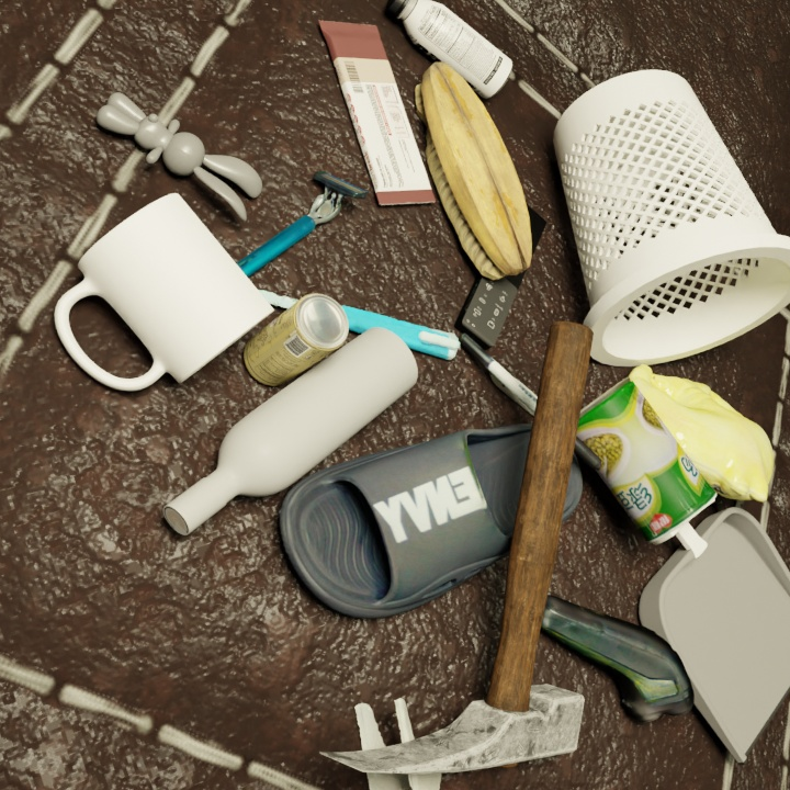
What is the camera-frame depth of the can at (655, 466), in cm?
80.1
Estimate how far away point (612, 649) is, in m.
0.748
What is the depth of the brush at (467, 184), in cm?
82.4
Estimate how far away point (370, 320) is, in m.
0.725
